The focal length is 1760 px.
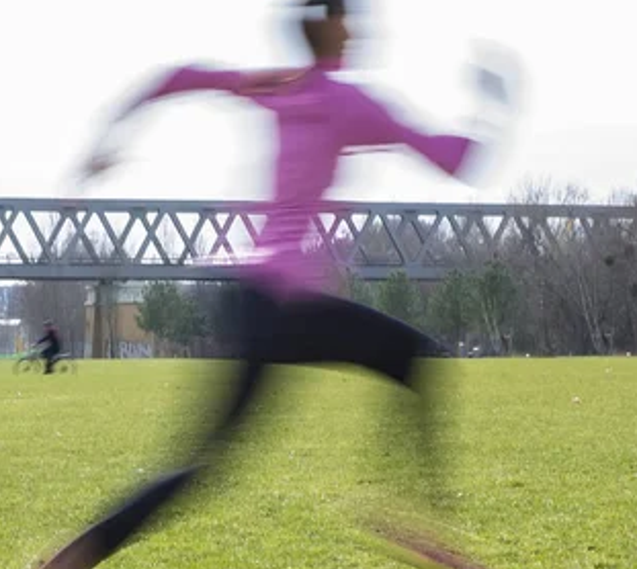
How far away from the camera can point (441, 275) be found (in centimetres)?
632

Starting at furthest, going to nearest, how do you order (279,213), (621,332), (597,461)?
(597,461)
(621,332)
(279,213)

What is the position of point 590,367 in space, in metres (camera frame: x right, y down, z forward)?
(8.12, 2.47, 52.55)

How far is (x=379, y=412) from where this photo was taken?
574 centimetres

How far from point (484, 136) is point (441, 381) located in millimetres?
915

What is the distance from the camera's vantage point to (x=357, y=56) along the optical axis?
481cm

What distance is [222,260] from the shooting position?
16.5 ft

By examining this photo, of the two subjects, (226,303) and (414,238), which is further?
(414,238)

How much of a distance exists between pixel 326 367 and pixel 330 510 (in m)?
8.71

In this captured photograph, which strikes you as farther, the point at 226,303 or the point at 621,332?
the point at 621,332

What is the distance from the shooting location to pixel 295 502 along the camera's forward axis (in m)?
14.4

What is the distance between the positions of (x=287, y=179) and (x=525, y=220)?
190cm

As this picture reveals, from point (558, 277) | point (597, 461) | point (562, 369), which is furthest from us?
point (562, 369)

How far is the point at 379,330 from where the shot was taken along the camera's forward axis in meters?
5.31

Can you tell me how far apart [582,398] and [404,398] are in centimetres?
2556

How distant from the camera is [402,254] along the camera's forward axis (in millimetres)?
5947

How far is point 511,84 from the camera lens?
4.82 m

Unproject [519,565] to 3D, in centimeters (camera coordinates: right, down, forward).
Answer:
(123, 172, 1073)

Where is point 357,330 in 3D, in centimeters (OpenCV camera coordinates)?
(12, 14, 522)

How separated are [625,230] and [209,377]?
2073mm

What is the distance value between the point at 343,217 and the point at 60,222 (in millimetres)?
1211

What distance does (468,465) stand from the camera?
699 inches

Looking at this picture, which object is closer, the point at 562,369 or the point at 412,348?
the point at 412,348
